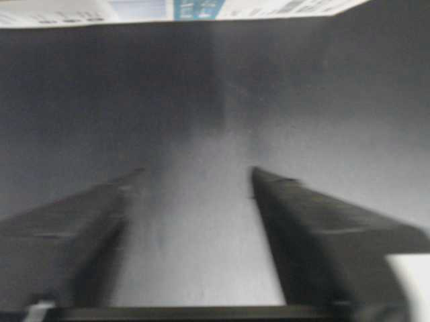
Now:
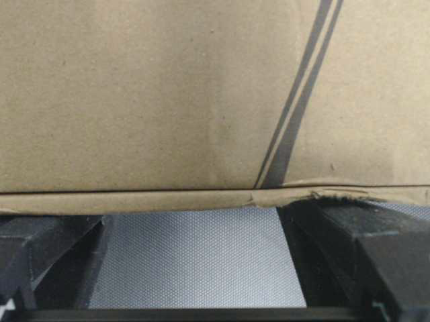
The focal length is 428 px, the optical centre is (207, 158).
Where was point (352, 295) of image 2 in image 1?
on the gripper
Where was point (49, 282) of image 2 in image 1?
on the gripper
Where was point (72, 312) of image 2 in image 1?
on the gripper
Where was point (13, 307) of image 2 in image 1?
on the gripper
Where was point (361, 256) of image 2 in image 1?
on the gripper
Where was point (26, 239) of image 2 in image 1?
on the gripper
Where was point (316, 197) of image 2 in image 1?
moved
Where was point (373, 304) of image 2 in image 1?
on the gripper
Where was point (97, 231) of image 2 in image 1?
on the gripper
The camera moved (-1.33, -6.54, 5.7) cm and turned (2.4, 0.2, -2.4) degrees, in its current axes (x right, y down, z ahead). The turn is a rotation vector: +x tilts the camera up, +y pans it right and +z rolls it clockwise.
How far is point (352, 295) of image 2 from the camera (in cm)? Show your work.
Match in image 1: it moves with the camera, so can't triangulate
Depth: about 9.6 cm
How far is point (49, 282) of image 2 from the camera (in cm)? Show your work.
Match in image 1: it moves with the camera, so can't triangulate
Depth: about 12.7 cm
